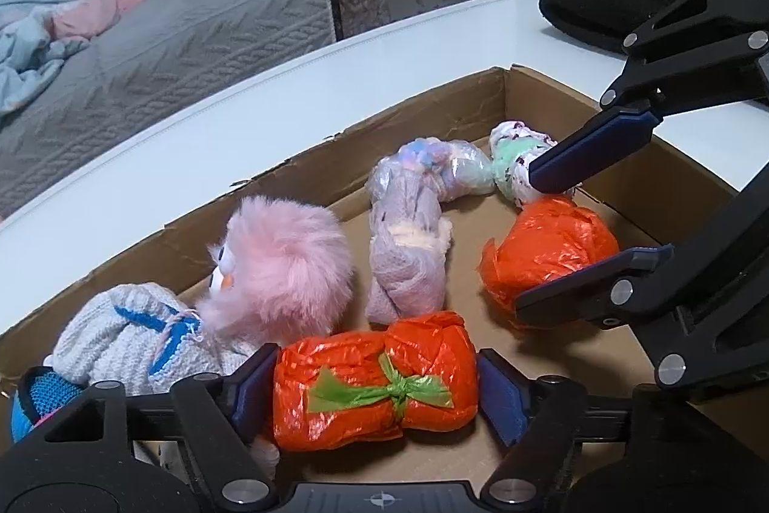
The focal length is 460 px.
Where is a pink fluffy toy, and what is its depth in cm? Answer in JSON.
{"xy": [283, 273], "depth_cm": 15.0}
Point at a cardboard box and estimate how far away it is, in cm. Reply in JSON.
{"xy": [657, 196], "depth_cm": 17.8}
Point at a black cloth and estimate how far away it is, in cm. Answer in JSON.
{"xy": [600, 10], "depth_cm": 30.2}
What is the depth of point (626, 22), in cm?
29.2
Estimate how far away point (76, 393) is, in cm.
14.0
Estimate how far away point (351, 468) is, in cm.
14.6
